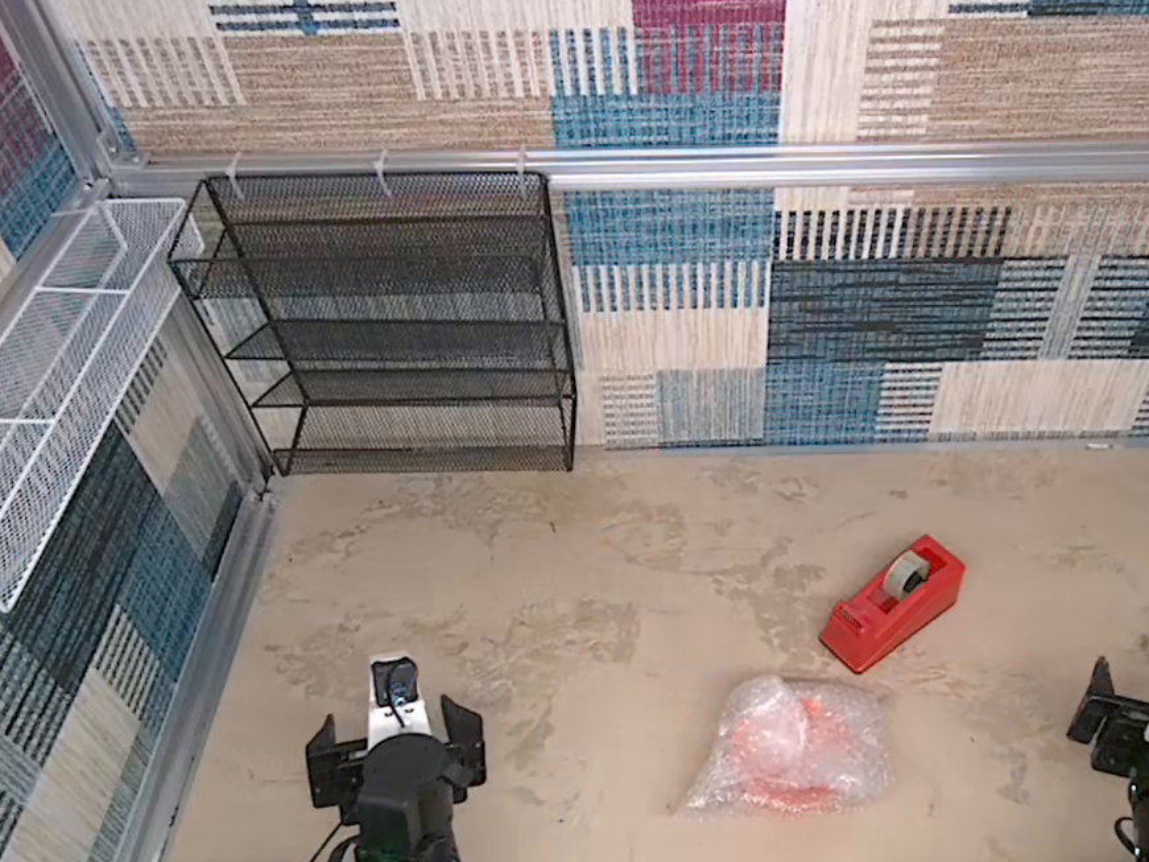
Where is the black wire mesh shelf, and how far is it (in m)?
(381, 324), 1.118 m
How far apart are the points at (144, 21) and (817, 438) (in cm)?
81.1
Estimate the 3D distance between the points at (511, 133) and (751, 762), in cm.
62.8
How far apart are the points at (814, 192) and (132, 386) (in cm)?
65.5
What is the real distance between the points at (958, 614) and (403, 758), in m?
0.62
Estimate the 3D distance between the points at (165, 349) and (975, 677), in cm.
92.8
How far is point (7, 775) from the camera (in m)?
0.82
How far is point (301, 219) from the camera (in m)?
1.02
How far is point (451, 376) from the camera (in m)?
1.18
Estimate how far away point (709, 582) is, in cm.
110.5
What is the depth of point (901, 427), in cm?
125.7
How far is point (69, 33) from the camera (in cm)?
86.6
